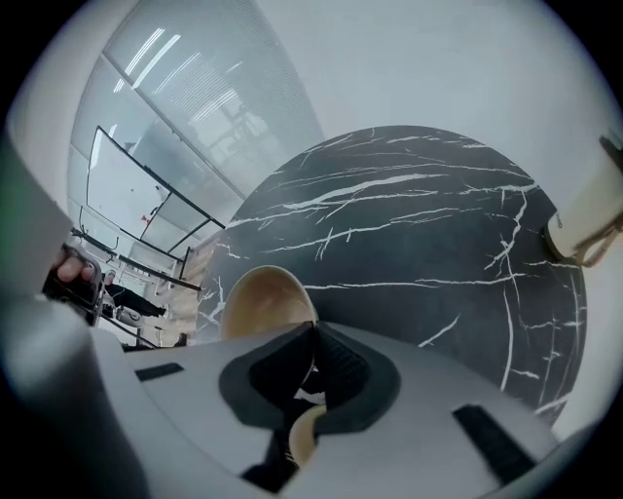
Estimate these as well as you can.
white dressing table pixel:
No white dressing table in view.
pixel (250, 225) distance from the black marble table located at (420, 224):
33.7 cm.
